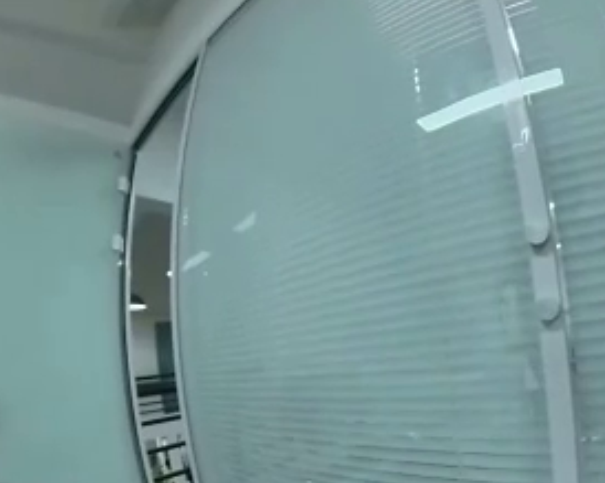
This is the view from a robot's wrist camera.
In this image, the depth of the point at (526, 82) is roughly 399 millimeters.
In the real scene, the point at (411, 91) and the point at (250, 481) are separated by 914 millimeters, point to point.
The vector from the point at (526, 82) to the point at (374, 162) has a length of 274 millimeters.
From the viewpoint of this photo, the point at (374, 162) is 583 millimeters away.
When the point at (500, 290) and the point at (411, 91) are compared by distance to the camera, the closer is the point at (500, 290).
